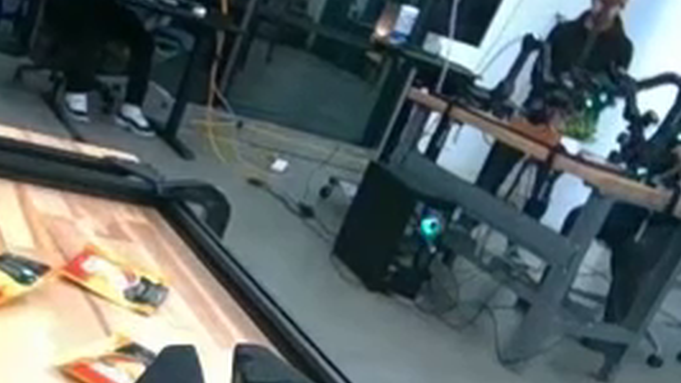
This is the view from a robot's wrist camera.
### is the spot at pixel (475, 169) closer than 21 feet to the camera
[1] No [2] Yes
2

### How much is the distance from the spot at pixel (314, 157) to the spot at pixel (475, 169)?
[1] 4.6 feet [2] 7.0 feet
1

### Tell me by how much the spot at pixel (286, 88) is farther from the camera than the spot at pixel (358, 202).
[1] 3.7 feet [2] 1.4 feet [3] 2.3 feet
1

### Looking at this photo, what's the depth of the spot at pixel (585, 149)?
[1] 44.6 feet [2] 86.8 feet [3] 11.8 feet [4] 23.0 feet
3

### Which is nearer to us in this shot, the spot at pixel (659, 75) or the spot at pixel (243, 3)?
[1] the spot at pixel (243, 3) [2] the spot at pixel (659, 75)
2

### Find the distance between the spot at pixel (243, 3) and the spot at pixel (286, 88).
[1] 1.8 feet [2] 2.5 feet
1

